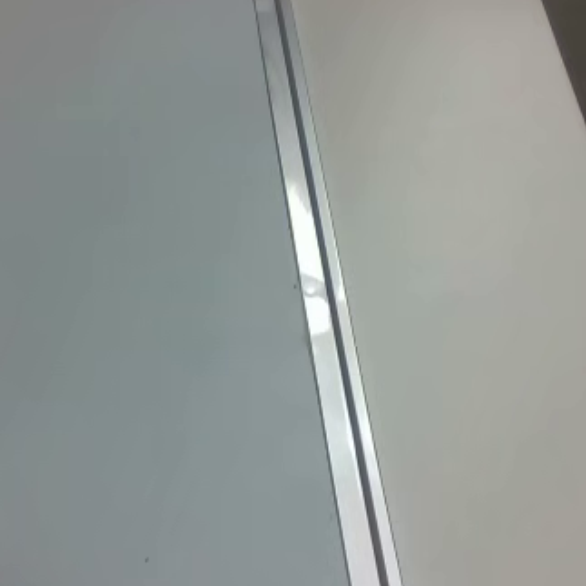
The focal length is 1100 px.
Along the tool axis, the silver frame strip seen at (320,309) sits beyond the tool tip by 34 cm.
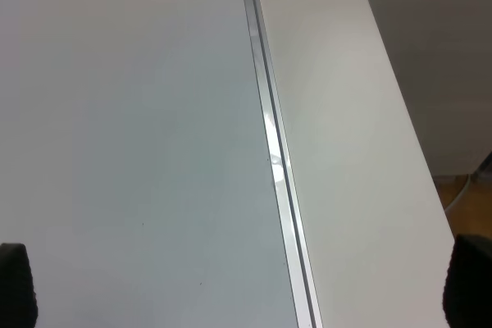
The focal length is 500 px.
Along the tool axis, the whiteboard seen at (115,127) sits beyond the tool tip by 37 cm.
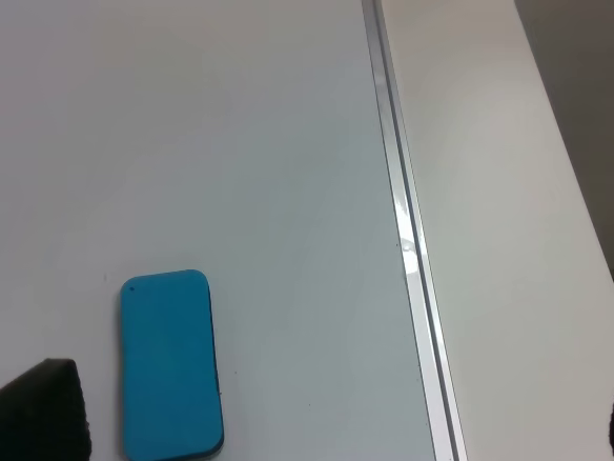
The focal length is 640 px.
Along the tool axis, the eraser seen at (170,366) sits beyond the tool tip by 23 cm.
